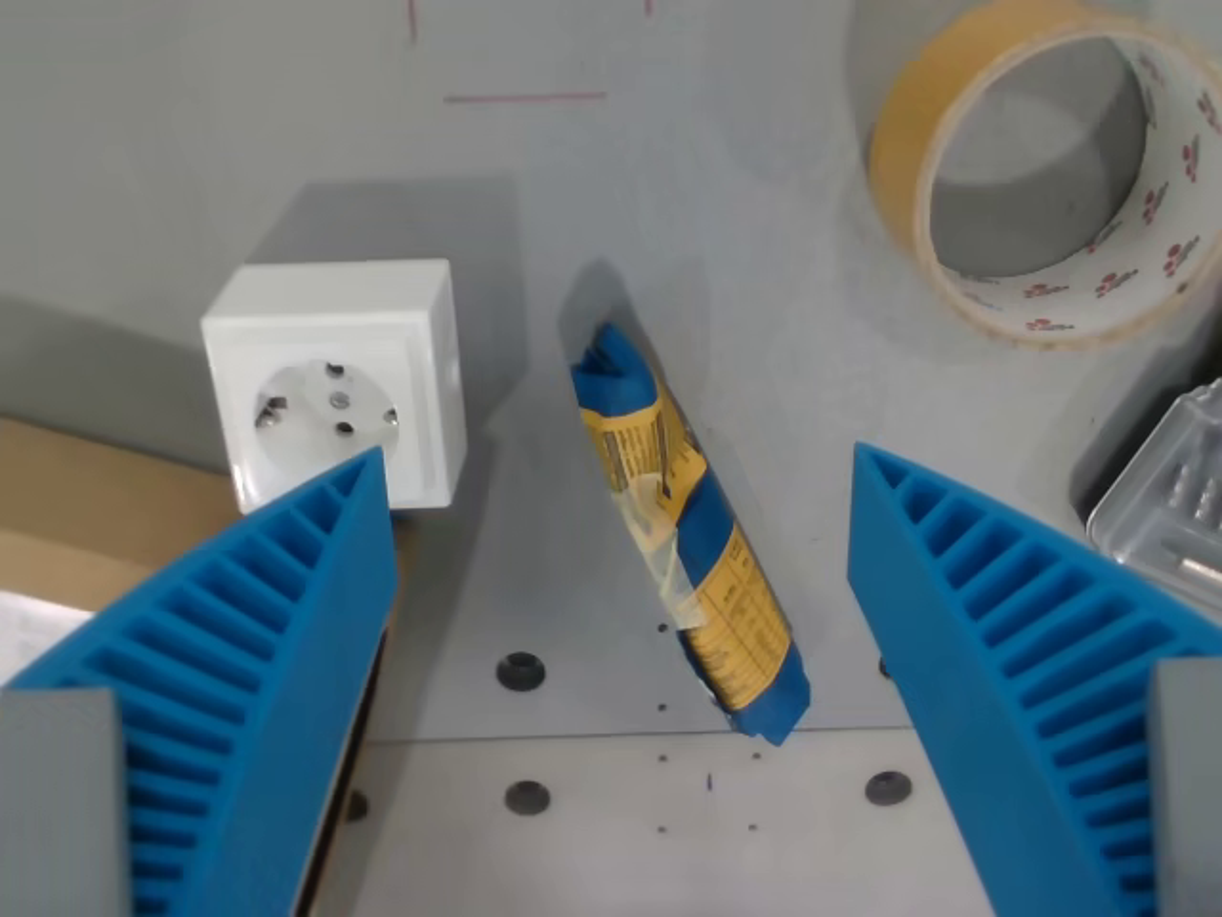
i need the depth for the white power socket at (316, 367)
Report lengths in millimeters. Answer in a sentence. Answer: That's 328 mm.
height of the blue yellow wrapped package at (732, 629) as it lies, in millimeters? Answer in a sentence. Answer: It's 37 mm tall.
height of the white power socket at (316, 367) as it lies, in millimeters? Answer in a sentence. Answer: It's 47 mm tall.
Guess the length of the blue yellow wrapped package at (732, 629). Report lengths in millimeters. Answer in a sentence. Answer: I'd put the blue yellow wrapped package at (732, 629) at 148 mm.
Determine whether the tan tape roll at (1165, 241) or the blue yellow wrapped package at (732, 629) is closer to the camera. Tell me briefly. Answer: the tan tape roll
